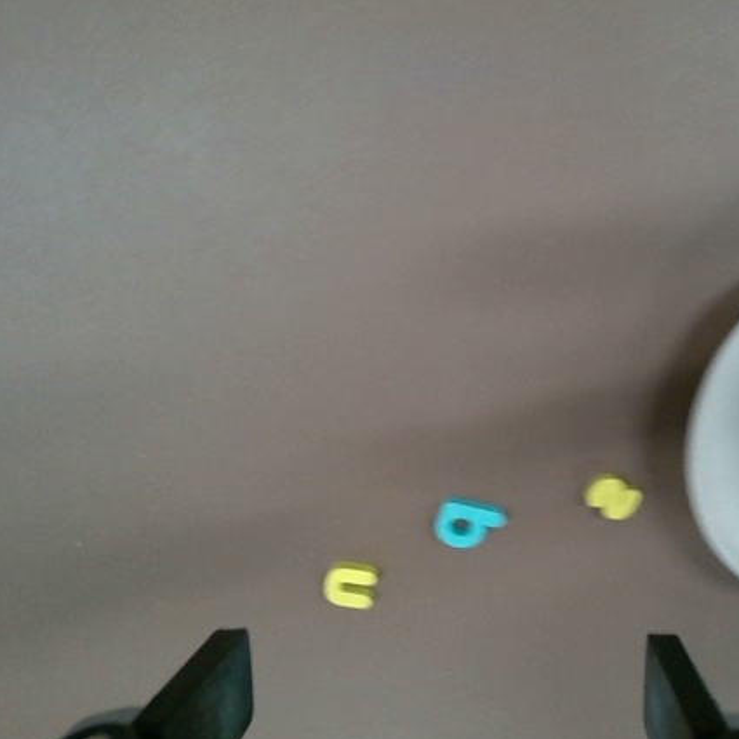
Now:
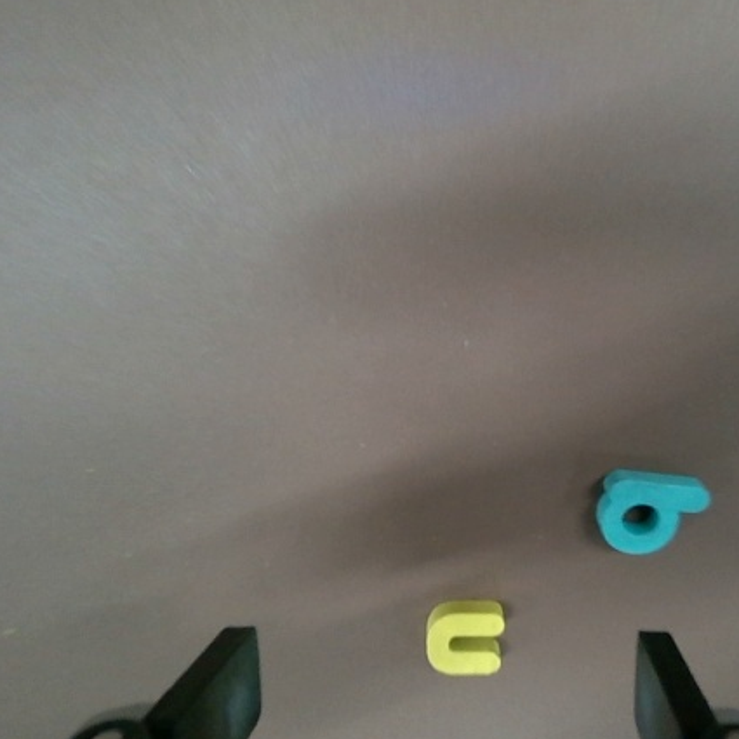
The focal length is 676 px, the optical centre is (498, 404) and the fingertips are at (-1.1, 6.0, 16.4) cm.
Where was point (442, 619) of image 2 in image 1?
[338, 571]
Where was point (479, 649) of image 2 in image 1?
[358, 592]
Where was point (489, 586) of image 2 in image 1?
[369, 555]
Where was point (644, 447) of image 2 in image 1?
[468, 485]
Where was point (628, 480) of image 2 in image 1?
[456, 503]
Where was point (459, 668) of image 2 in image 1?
[345, 602]
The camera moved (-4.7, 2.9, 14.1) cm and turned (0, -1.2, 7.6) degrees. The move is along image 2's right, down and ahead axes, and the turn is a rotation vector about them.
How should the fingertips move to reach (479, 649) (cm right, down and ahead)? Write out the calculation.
Same point in image 1: (358, 592)
Lens distortion: small
With the camera's turn undone = (358, 592) rotated by (0, 1.2, -7.6) degrees = (399, 607)
Shift in x = 399 - 479 = -80 px
Pixels from centre = 399 - 498 = -99 px
Depth = (focal length * move right - pixels from centre * move ahead) / shift = (676 * (-4.7) - (-99) * 14.1) / (-80) = (-3177.2 - (-1395.9)) / (-80) = -1781.3 / (-80) = 22.3 cm
Right of the camera = (x - centre x) * depth / focal length = (479 - 498) * 22.3 / 676 = -0.6 cm
Down from the camera = (y - centre y) * depth / focal length = (649 - 404) * 22.3 / 676 = 8.1 cm
From the fingertips = (right, down, depth) - fingertips = (-0.6, 8.1, 22.3) - (-1.1, 6.0, 16.4) = (0.5, 2.1, 5.9) cm
Between the fingers? no
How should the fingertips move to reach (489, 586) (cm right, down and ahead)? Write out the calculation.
Same point in image 1: (369, 555)
Lens distortion: small
With the camera's turn undone = (369, 555) rotated by (0, 1.2, -7.6) degrees = (405, 569)
Shift in x = 405 - 489 = -84 px
Pixels from centre = 405 - 498 = -93 px
Depth = (focal length * move right - pixels from centre * move ahead) / shift = (676 * (-4.7) - (-93) * 14.1) / (-84) = (-3177.2 - (-1311.3)) / (-84) = -1865.9 / (-84) = 22.2 cm
Right of the camera = (x - centre x) * depth / focal length = (489 - 498) * 22.2 / 676 = -0.3 cm
Down from the camera = (y - centre y) * depth / focal length = (586 - 404) * 22.2 / 676 = 6.0 cm
From the fingertips = (right, down, depth) - fingertips = (-0.3, 6.0, 22.2) - (-1.1, 6.0, 16.4) = (0.8, 0.0, 5.8) cm
Between the fingers? no
